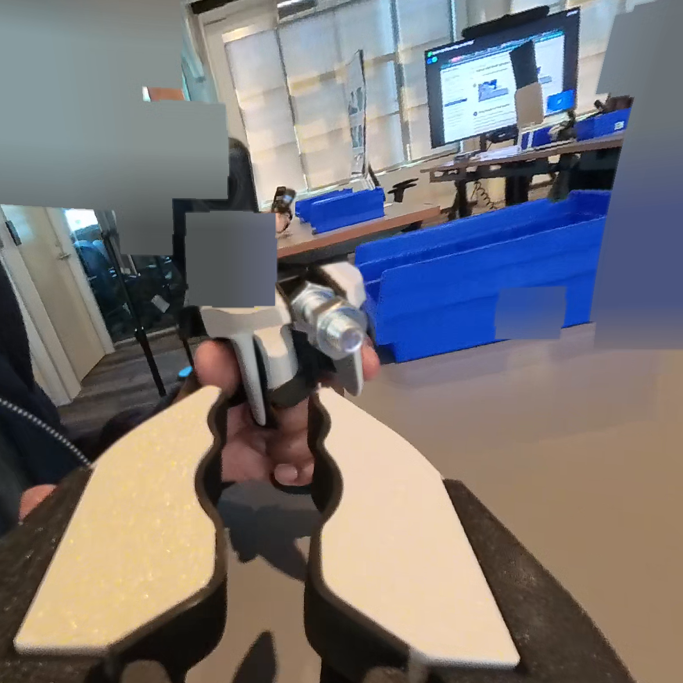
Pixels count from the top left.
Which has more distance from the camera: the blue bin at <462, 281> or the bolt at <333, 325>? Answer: the blue bin
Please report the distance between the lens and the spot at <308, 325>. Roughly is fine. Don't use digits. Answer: sixteen centimetres
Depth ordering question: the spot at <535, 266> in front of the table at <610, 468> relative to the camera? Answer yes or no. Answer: no
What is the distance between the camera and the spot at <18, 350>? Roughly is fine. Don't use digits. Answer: thirty centimetres
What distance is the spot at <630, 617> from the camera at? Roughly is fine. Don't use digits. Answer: twenty-one centimetres
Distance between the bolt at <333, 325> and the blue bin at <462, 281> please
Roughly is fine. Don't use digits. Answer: thirty-seven centimetres
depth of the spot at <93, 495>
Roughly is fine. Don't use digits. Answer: eight centimetres
